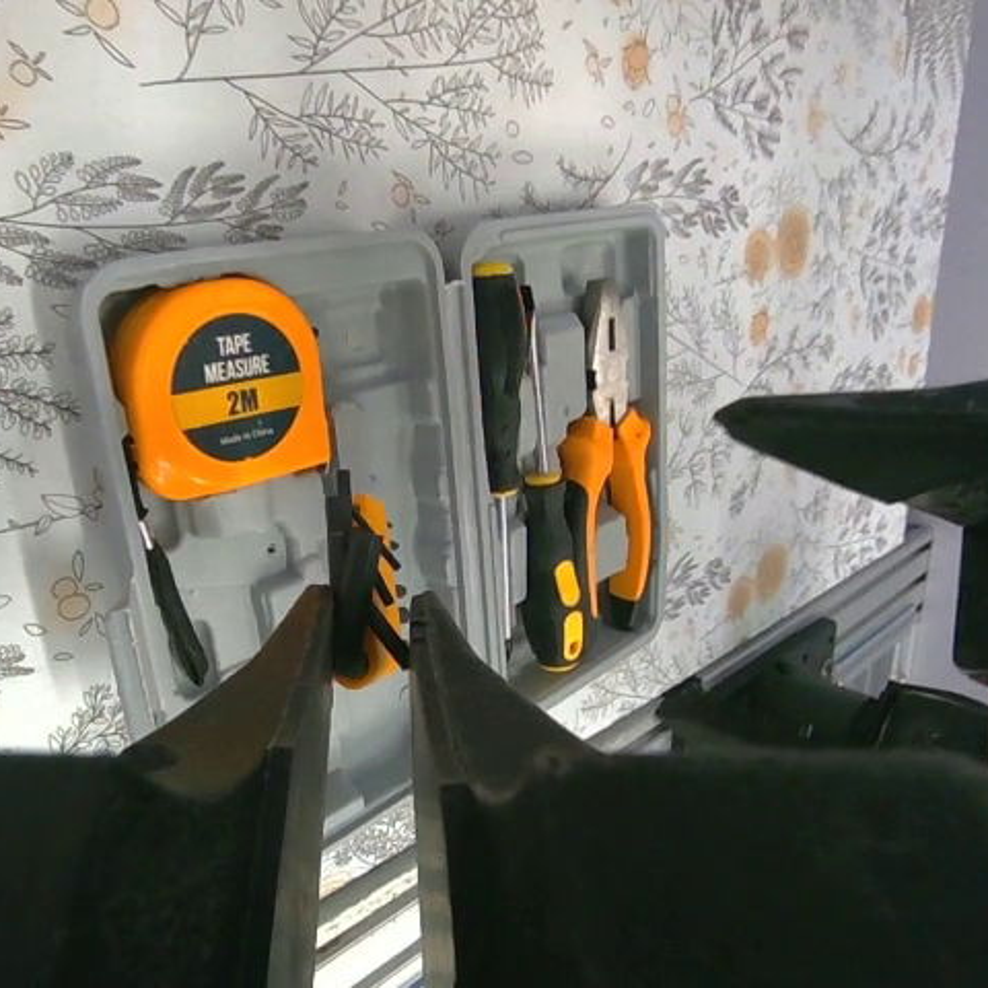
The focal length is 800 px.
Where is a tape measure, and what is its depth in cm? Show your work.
Position in the image: (213, 359)
Endpoints: (195, 282), (246, 486)
Size in pixels = sqrt((246 - 195)**2 + (486 - 282)**2) = 210 px
True size ~ 5.7 cm
Depth = focal length * true size / size in pixels = 800 * 5.7 / 210 = 21.7 cm
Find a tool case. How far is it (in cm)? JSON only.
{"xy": [396, 330], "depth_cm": 27.2}
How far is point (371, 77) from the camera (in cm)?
25.9
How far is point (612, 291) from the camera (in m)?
0.32
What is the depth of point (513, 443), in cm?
29.8
